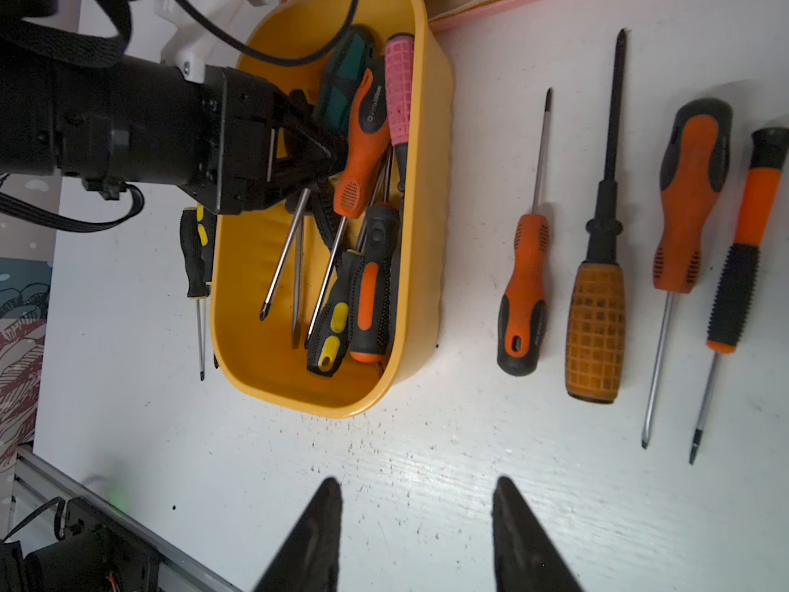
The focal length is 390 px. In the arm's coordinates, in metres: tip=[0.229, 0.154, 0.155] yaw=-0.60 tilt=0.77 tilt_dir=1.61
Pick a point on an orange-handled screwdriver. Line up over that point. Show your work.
Orange-handled screwdriver: at (523, 312)
Where the gripper would land: (542, 403)
Offset right in the picture ≈ -0.003 m
Offset up in the picture ≈ 0.048 m
Picture right, in the arm's axes = (cos(yaw), sin(yaw)) = (cos(-0.60), sin(-0.60)) = (0.825, -0.565)
Picture up, in the arm's axes = (-sin(yaw), cos(yaw)) = (0.565, 0.825)
Move = offset right × picture right + offset up × picture up = -0.003 × (0.825, -0.565) + 0.048 × (0.565, 0.825) = (0.025, 0.041) m
Target = tip + move = (0.229, 0.154) + (0.025, 0.041) = (0.254, 0.195) m
Distance to move = √(0.025² + 0.041²) = 0.048 m
Already lined up (within 0.02 m)? 0.048 ≥ 0.02, so no
